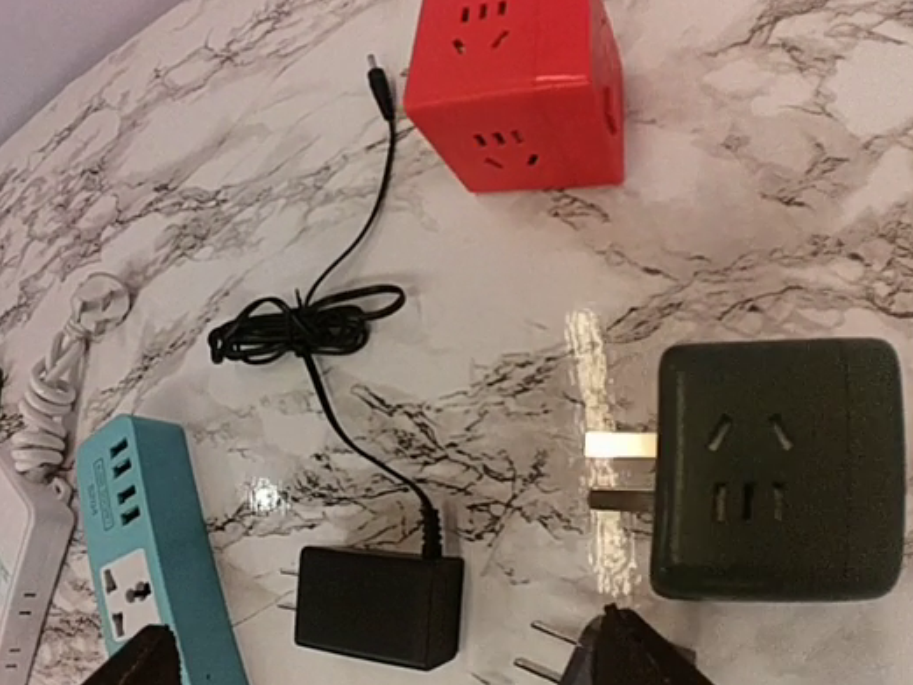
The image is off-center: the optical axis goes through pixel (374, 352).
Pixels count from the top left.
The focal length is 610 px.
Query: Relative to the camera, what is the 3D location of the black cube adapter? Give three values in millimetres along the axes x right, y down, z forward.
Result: [81, 23, 103]
